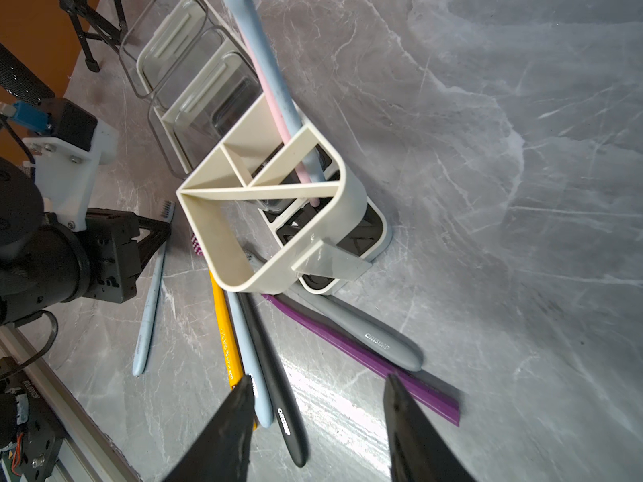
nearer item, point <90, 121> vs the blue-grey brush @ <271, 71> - The blue-grey brush @ <271, 71>.
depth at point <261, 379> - 23 cm.
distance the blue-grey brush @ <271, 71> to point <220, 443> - 10 cm.
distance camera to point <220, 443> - 7 cm.
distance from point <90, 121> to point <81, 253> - 10 cm.
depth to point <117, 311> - 33 cm.
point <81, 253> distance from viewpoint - 20 cm.
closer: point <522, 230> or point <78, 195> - Point <522, 230>.
